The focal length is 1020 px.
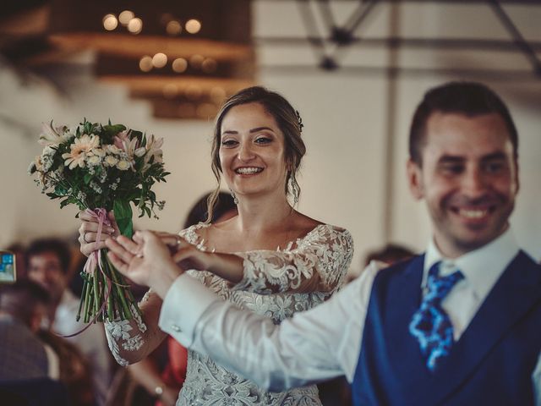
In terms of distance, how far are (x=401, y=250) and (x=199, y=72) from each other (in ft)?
7.54

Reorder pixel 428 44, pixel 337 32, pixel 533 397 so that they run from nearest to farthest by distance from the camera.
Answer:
pixel 533 397
pixel 337 32
pixel 428 44

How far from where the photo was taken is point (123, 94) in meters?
16.1

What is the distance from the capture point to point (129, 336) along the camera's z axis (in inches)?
116

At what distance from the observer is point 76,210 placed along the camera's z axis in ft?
51.7

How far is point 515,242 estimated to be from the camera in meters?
1.93

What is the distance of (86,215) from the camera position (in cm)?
282

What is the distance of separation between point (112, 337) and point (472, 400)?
1389 mm

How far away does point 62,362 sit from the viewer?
559 cm

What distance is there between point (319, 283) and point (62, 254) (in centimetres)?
494

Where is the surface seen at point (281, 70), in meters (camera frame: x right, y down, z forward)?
(0.15, -1.92, 14.77)

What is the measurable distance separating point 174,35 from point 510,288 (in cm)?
490

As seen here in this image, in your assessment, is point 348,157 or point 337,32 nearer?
point 337,32

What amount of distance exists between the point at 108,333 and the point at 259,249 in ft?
1.67

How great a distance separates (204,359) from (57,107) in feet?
43.5

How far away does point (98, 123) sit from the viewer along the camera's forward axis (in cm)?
292

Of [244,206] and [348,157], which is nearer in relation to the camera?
[244,206]

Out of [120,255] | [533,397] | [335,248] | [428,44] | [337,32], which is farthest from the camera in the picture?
[428,44]

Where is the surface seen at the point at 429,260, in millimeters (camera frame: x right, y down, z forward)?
(312, 112, 1987)

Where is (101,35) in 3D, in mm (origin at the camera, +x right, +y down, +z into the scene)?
(-1067, -1056, 6391)

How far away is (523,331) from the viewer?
6.07 ft

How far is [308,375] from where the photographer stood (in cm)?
212

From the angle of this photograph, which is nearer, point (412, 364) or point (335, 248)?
point (412, 364)
